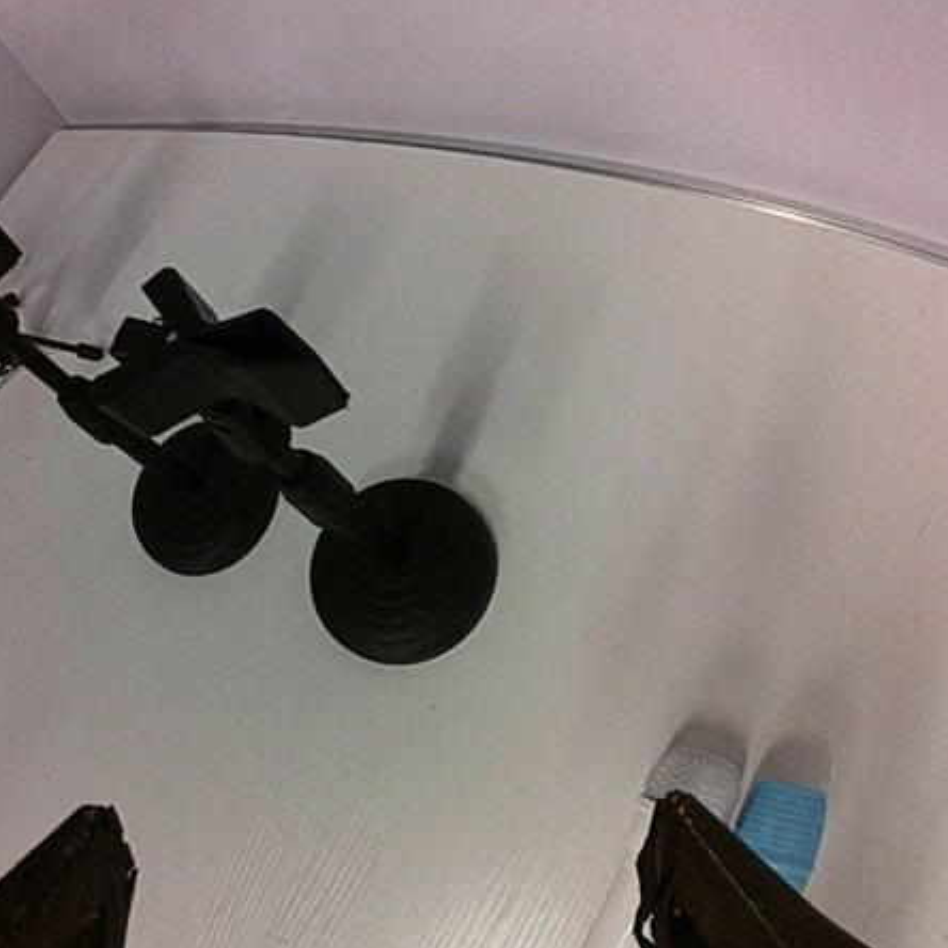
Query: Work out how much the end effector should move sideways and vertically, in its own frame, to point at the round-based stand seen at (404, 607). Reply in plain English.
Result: Go 1.4 cm to the right and 15.6 cm down.
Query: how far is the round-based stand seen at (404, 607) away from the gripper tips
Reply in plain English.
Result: 31.0 cm, roughly.
